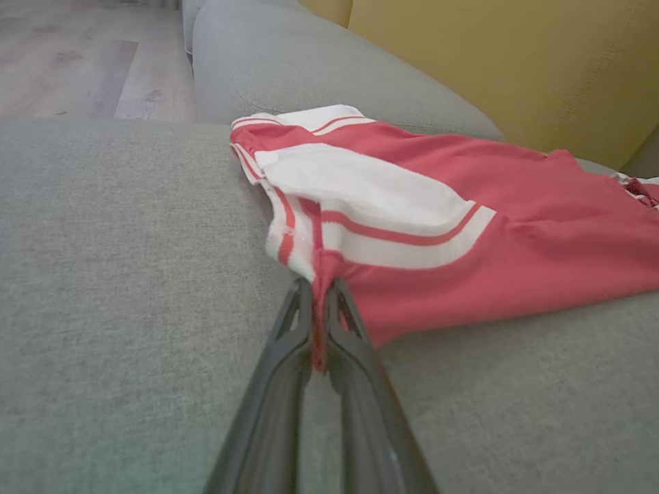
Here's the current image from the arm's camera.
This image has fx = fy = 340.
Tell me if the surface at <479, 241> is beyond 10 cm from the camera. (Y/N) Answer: Y
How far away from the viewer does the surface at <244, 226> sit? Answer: 18.2 cm
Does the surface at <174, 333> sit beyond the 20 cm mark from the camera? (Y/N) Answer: N
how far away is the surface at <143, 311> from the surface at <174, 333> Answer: 1.7 cm
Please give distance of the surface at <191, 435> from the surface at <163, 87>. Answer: 158.6 cm
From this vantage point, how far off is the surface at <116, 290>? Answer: 13.4 cm
